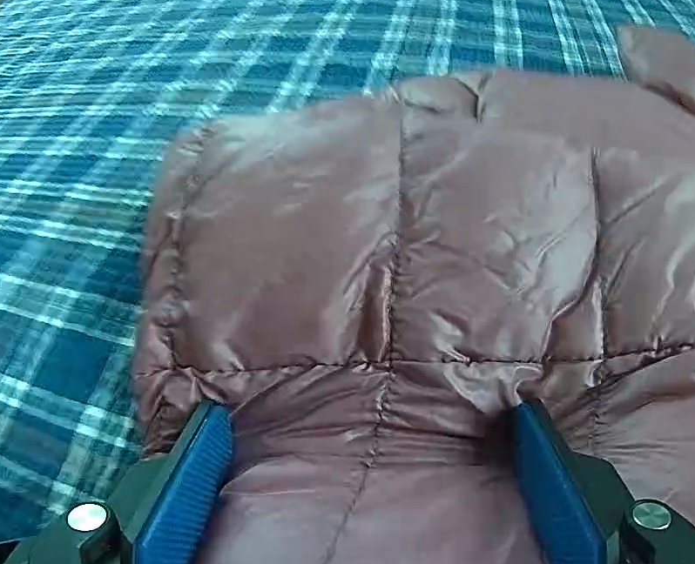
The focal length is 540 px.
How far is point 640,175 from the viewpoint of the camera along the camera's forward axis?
0.13m

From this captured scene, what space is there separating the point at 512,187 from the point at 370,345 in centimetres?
5.3

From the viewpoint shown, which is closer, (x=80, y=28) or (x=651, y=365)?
(x=651, y=365)

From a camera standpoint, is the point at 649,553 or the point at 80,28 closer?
the point at 649,553

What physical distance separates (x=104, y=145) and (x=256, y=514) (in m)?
0.19

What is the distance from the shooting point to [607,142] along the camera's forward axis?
0.14 m

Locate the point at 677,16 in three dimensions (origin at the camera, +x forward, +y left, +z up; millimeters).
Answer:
(315, -245, 201)

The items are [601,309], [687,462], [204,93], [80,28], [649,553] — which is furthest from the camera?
[80,28]

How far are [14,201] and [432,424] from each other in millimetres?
200

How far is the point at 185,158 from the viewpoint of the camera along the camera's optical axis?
0.14 meters

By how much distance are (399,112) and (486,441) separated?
9.7cm

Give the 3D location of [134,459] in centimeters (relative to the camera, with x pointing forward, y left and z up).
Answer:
(12.9, 5.6, -4.6)

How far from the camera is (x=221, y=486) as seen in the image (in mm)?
102

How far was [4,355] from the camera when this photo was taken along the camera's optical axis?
0.15 meters

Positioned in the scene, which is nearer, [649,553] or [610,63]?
[649,553]

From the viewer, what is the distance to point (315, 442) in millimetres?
107

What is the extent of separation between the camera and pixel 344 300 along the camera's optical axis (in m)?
0.12

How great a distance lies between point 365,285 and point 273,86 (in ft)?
0.54

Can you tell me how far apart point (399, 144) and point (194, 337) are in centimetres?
7.2

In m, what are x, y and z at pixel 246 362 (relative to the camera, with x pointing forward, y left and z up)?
(0.114, 0.022, -0.017)

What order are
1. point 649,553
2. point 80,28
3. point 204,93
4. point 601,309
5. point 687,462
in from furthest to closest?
point 80,28 > point 204,93 > point 601,309 > point 687,462 > point 649,553

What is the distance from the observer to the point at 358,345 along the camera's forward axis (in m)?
0.11

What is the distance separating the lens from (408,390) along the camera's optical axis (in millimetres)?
108
